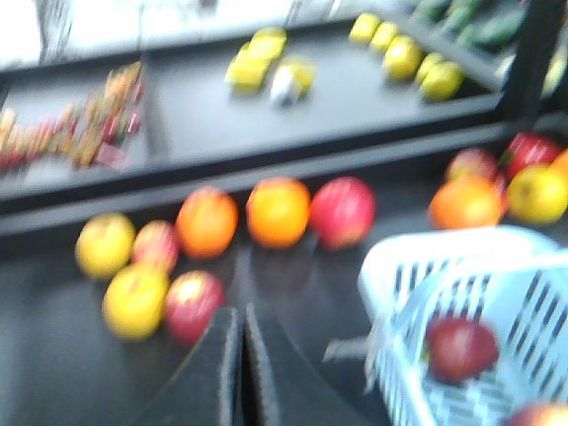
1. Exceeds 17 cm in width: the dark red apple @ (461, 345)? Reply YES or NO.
NO
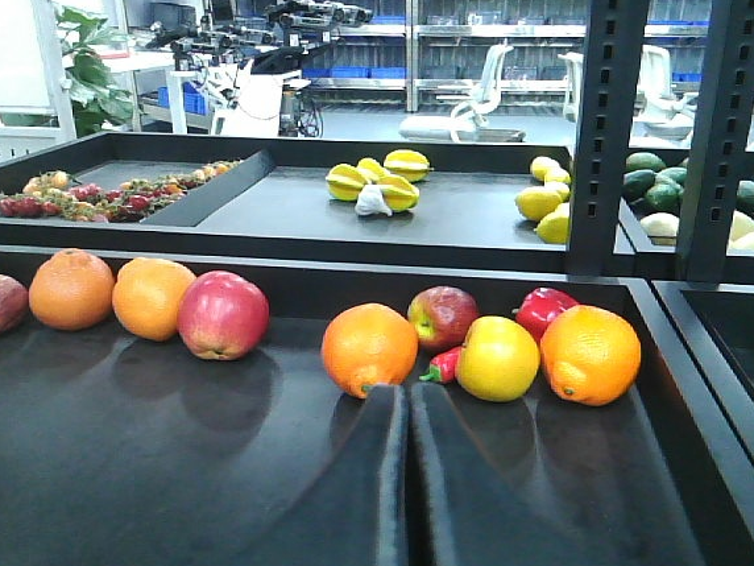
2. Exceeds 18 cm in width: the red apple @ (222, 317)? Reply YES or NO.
NO
